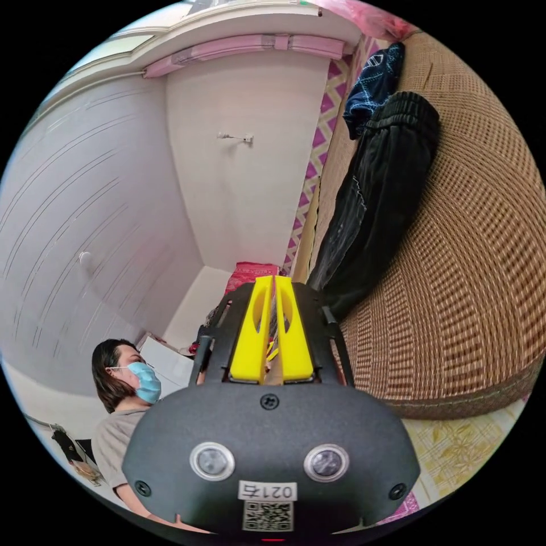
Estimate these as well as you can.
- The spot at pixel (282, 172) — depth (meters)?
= 1.621
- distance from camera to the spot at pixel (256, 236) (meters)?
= 2.543
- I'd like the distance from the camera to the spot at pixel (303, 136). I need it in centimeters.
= 123.6
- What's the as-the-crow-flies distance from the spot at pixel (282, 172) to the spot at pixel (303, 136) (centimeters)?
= 48.0
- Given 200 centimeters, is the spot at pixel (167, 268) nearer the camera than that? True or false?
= False
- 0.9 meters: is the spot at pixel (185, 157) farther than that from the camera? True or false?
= True
